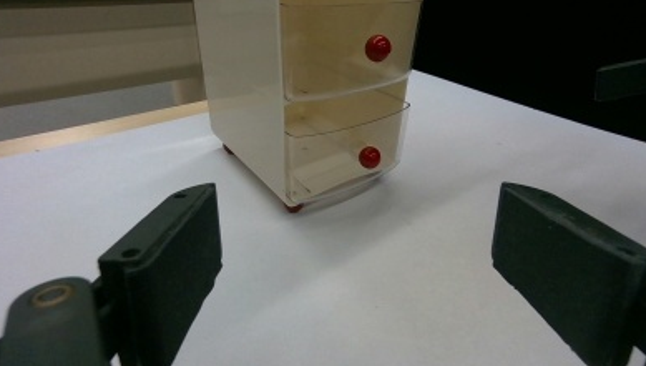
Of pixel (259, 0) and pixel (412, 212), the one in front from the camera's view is pixel (259, 0).
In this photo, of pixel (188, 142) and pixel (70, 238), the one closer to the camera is pixel (70, 238).
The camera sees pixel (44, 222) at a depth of 11.3 inches.
